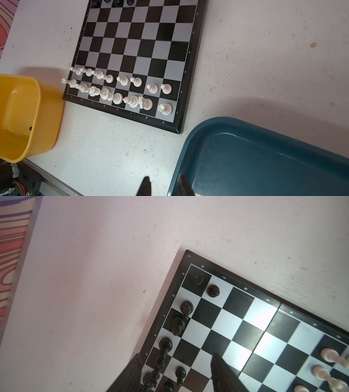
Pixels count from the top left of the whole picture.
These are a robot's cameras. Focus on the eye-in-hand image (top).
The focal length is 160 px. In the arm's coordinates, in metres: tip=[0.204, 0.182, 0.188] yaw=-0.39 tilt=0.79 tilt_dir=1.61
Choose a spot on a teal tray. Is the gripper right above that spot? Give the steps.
Teal tray: pixel (292, 186)
Going straight down, the gripper lands at: (204, 152)
Error right in the image ~ 0.106 m
Error up in the image ~ -0.034 m
Image right, in the arm's axes = (cos(yaw), sin(yaw)) = (cos(-0.39), sin(-0.39)) = (0.925, -0.380)
Image up, in the arm's axes = (-sin(yaw), cos(yaw)) = (0.380, 0.925)
Move = error right * image right + error up * image up = 0.106 * (0.925, -0.380) + (-0.034) * (0.380, 0.925) = (0.085, -0.072) m
New position = tip + move = (0.204, 0.182) + (0.085, -0.072) = (0.289, 0.110) m
Distance to move = sqrt(0.085**2 + (-0.072)**2) = 0.111 m
Lined up (within 0.02 m)? 0.111 >= 0.02, so no
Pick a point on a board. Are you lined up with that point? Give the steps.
Board: pixel (137, 47)
Going straight down, the gripper lands at: (204, 152)
Error right in the image ~ -0.112 m
Error up in the image ~ 0.179 m
Image right, in the arm's axes = (cos(yaw), sin(yaw)) = (cos(-0.39), sin(-0.39)) = (0.925, -0.380)
Image up, in the arm's axes = (-sin(yaw), cos(yaw)) = (0.380, 0.925)
Move = error right * image right + error up * image up = -0.112 * (0.925, -0.380) + 0.179 * (0.380, 0.925) = (-0.036, 0.208) m
New position = tip + move = (0.204, 0.182) + (-0.036, 0.208) = (0.168, 0.390) m
Distance to move = sqrt((-0.036)**2 + 0.208**2) = 0.211 m
Lined up (within 0.02 m)? 0.211 >= 0.02, so no
